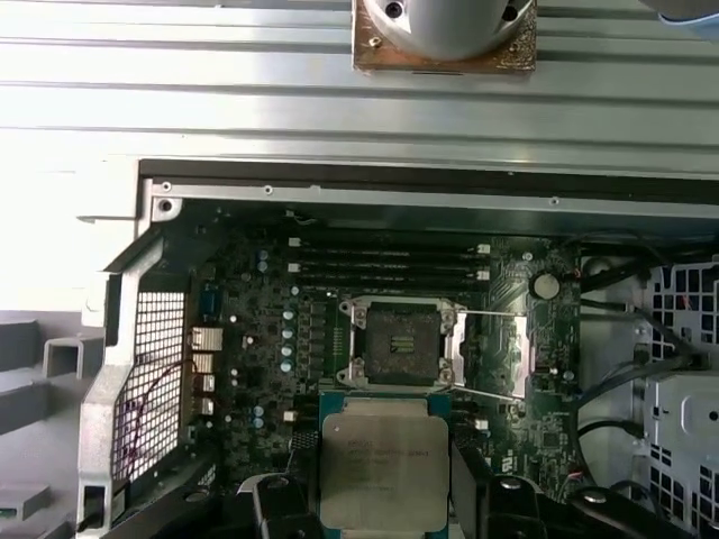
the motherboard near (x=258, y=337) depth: 35.9 cm.
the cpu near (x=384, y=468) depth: 14.9 cm.
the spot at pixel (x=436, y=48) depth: 36.4 cm.
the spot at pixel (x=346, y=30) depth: 39.4 cm.
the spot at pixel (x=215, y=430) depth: 35.3 cm.
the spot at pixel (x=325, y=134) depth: 39.0 cm.
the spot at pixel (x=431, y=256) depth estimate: 35.9 cm.
